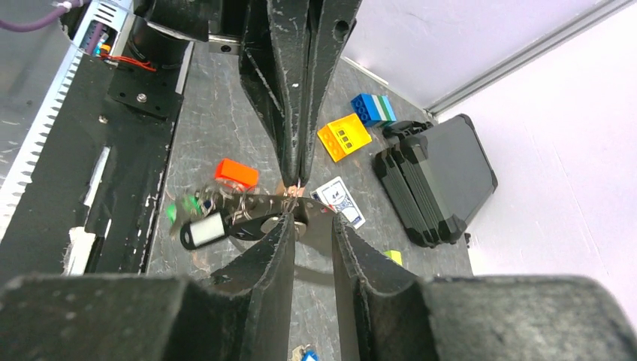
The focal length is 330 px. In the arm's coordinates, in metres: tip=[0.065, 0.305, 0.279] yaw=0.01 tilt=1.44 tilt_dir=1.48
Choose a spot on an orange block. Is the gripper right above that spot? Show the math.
Orange block: pixel (233, 171)
Going straight down, the gripper lands at: (154, 299)
Error right in the picture ≈ 0.053 m
Error up in the picture ≈ 0.162 m
Picture right, in the arm's axes = (cos(yaw), sin(yaw)) = (cos(0.01), sin(0.01)) = (1.000, 0.010)
Picture up, in the arm's axes = (-sin(yaw), cos(yaw)) = (-0.010, 1.000)
Move = error right × picture right + error up × picture up = 0.053 × (1.000, 0.010) + 0.162 × (-0.010, 1.000) = (0.051, 0.163) m
Target = tip + move = (0.065, 0.305) + (0.051, 0.163) = (0.116, 0.468) m
Distance to move = √(0.051² + 0.163²) = 0.171 m
Lined up (within 0.02 m)? 0.171 ≥ 0.02, so no
